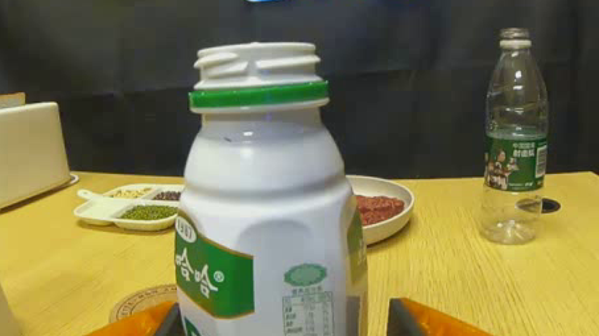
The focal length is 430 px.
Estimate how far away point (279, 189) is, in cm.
10.3
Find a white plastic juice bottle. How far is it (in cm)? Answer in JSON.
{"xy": [267, 256], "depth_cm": 10.2}
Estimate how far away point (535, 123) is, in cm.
36.1
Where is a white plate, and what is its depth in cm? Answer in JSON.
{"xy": [367, 186], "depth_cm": 53.4}
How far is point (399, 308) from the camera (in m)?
0.14
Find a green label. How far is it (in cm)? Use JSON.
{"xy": [214, 269], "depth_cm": 10.4}
